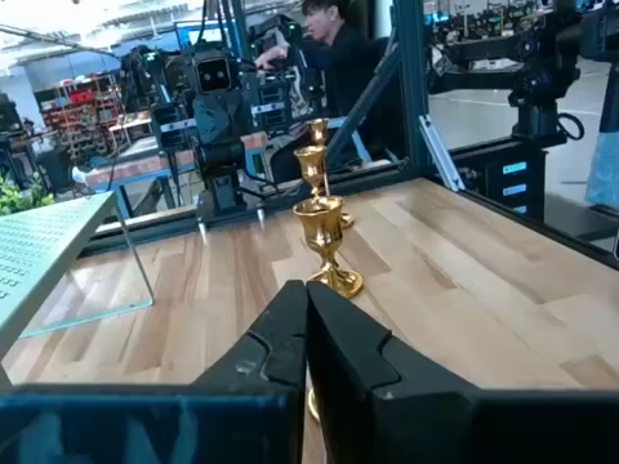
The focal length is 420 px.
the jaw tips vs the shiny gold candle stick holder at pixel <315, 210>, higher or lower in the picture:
lower
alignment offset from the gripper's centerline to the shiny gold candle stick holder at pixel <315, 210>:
right: 2.0 centimeters; down: 2.2 centimeters
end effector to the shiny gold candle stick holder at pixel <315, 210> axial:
16.5 centimeters
